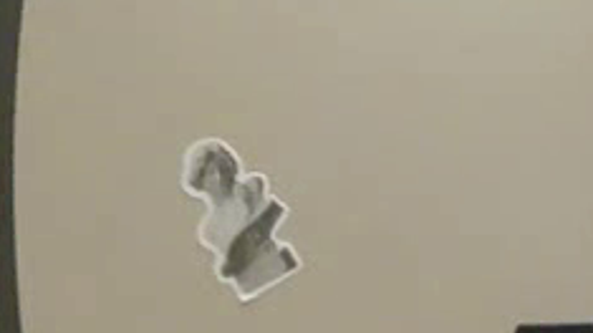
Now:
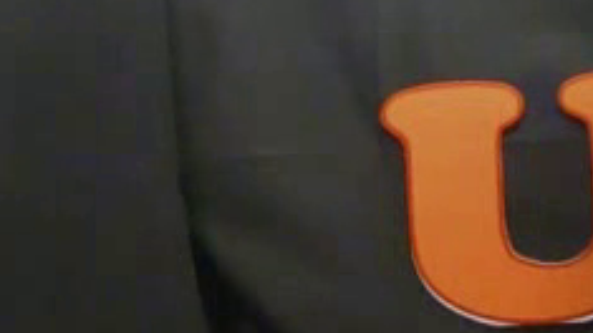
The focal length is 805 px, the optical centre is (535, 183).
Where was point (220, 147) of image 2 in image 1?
out of view
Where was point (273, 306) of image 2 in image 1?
out of view
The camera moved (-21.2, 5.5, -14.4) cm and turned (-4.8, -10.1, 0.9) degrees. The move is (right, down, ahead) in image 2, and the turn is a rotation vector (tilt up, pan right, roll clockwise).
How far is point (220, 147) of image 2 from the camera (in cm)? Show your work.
Match in image 1: out of view, so can't triangulate
Depth by eye ≈ 80.8 cm
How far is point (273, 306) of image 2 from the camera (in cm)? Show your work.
Match in image 1: out of view, so can't triangulate
Depth by eye ≈ 80.9 cm
